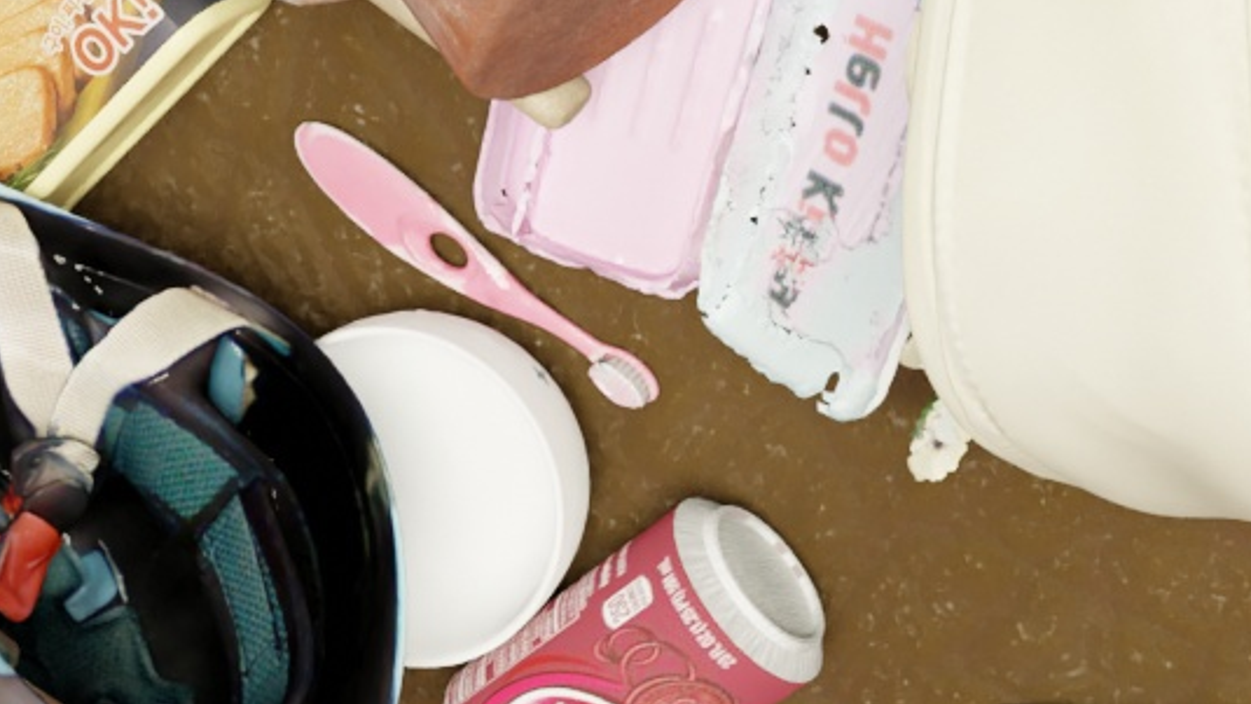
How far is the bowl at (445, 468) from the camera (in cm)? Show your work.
Endpoints: (401, 310), (488, 652)
Physical span ≈ 10.7 cm
Apparent span = √((488 − 401)² + (652 − 310)²) = 353 px
Focal length ≈ 2150 px
Depth = focal length × physical span / apparent span = 2150 × 10.7 / 353 = 65.2 cm
